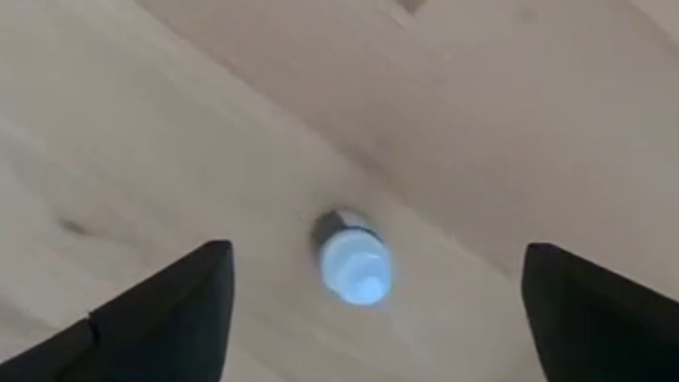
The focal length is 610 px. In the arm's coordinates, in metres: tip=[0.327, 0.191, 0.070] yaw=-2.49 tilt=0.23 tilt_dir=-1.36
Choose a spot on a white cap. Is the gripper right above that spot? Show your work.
White cap: pixel (354, 256)
Spot straight below the gripper: (336, 188)
Error right in the picture ≈ 0.000 m
Error up in the picture ≈ -0.011 m
Picture right, in the arm's axes = (cos(yaw), sin(yaw)) = (cos(-2.49), sin(-2.49)) = (-0.795, -0.606)
Picture up, in the arm's axes = (-sin(yaw), cos(yaw)) = (0.606, -0.795)
Move = error right × picture right + error up × picture up = 0.000 × (-0.795, -0.606) + (-0.011) × (0.606, -0.795) = (-0.007, 0.009) m
Target = tip + move = (0.327, 0.191) + (-0.007, 0.009) = (0.320, 0.200) m
Length of the move = √((-0.007)² + 0.009²) = 0.011 m
Lined up (within 0.02 m)? 0.011 < 0.02, so yes
